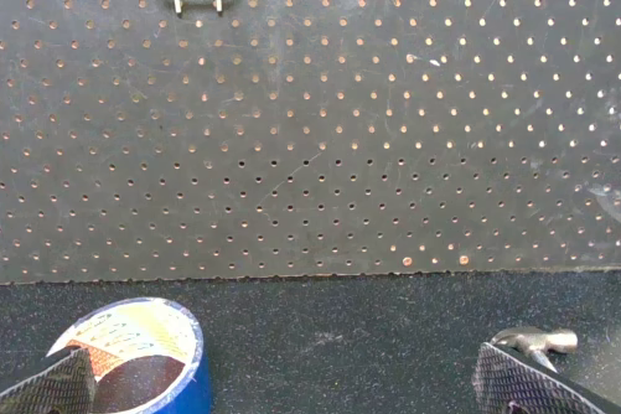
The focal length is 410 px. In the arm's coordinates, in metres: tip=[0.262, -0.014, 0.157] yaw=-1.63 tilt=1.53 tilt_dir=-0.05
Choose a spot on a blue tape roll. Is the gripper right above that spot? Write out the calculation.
Blue tape roll: pixel (139, 365)
Where the gripper would land: below the picture
Gap right in the picture ≈ -0.106 m
Gap up in the picture ≈ 0.123 m
Picture right, in the arm's axes = (cos(yaw), sin(yaw)) = (cos(-1.63), sin(-1.63)) = (-0.059, -0.998)
Picture up, in the arm's axes = (-sin(yaw), cos(yaw)) = (0.998, -0.059)
Move = gap right * picture right + gap up * picture up = -0.106 * (-0.059, -0.998) + 0.123 * (0.998, -0.059) = (0.129, 0.099) m
Goal = tip + move = (0.262, -0.014) + (0.129, 0.099) = (0.391, 0.085) m
Length of the move = sqrt(0.129^2 + 0.099^2) = 0.163 m
Lined up (within 0.02 m)? 0.163 >= 0.02, so no
